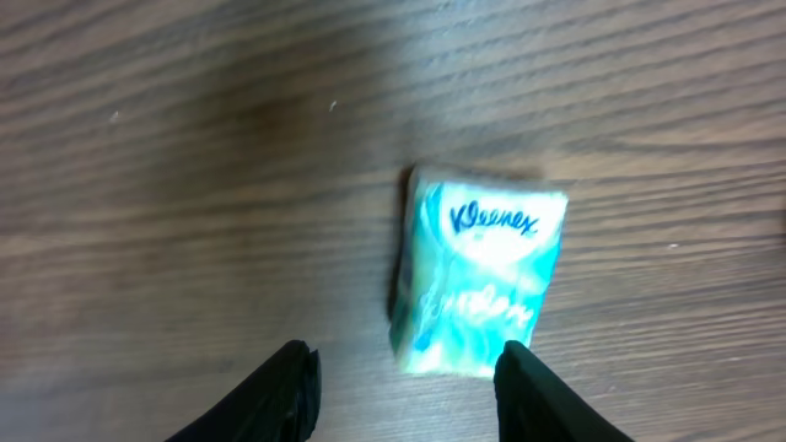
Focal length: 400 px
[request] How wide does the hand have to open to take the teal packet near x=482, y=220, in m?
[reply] 0.050 meters
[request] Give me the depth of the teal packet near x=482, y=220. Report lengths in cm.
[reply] 12.5 centimeters
